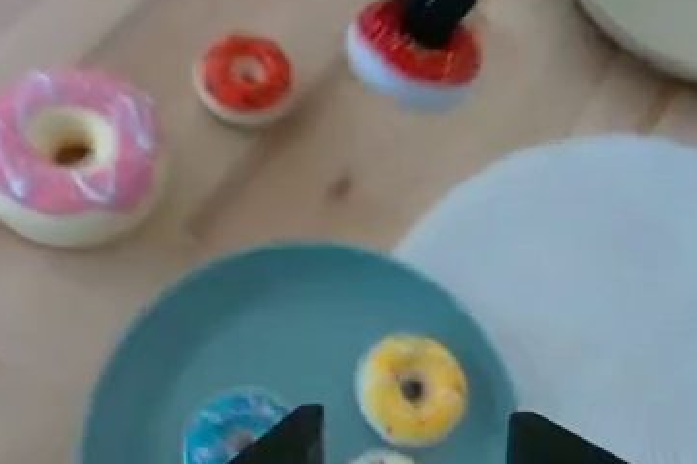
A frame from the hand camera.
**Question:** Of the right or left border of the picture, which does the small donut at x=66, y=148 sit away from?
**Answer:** Right

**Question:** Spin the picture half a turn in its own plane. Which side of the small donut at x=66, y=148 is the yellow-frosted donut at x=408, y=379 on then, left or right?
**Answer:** Left

